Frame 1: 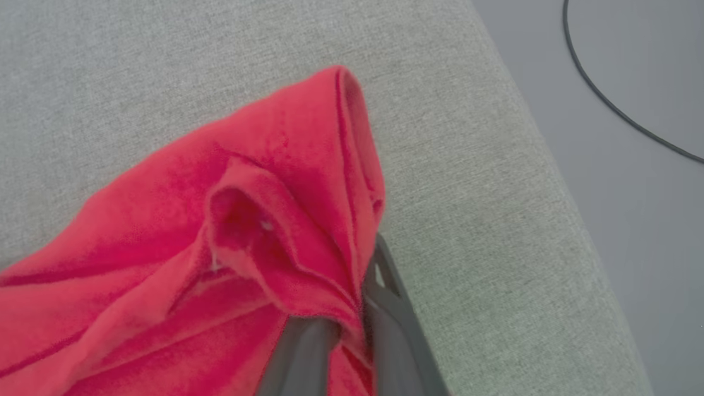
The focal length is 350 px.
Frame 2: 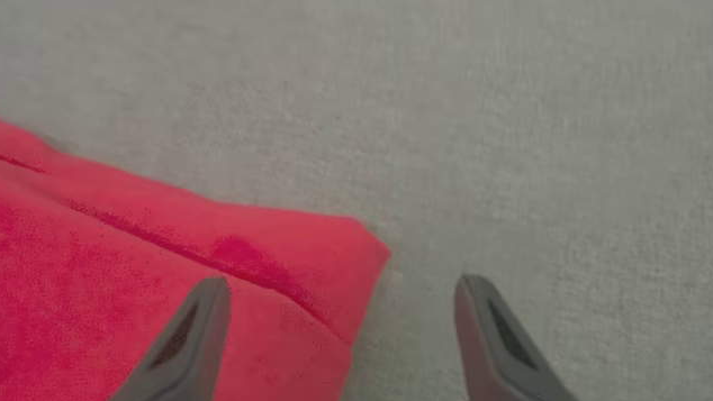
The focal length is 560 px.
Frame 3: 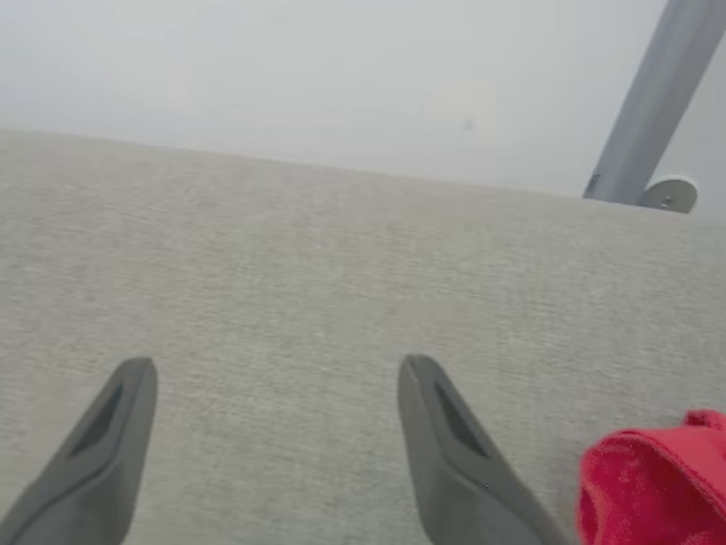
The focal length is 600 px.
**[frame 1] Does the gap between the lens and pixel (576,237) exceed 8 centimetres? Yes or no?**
yes

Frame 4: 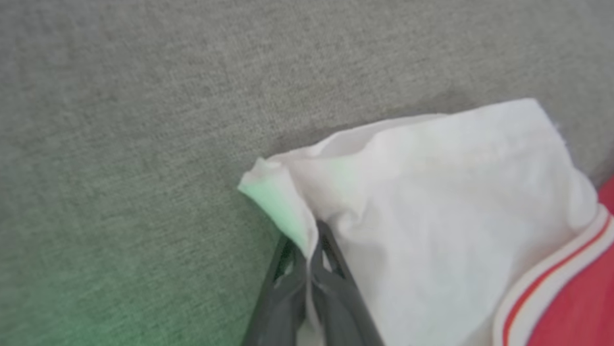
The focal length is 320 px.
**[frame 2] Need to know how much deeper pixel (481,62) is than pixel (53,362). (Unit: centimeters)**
11.3

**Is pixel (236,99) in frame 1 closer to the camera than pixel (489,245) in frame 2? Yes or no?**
yes

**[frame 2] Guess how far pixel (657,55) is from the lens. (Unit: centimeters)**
29.0

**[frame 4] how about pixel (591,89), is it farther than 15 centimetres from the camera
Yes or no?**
yes

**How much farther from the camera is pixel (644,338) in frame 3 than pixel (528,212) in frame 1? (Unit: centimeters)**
8.7

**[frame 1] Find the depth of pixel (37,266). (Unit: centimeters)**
16.6

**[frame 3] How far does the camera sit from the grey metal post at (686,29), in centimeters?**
46.4

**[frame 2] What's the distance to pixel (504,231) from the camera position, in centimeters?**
23.3

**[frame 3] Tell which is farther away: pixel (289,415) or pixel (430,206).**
pixel (430,206)

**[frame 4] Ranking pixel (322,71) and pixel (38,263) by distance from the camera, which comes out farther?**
pixel (322,71)

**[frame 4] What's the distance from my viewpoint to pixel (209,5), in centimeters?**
11.9

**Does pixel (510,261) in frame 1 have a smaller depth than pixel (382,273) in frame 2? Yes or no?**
yes

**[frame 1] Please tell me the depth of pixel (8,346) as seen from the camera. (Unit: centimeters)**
15.8

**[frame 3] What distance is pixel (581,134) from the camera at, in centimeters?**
52.1

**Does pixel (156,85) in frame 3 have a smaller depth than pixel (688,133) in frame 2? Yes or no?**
no

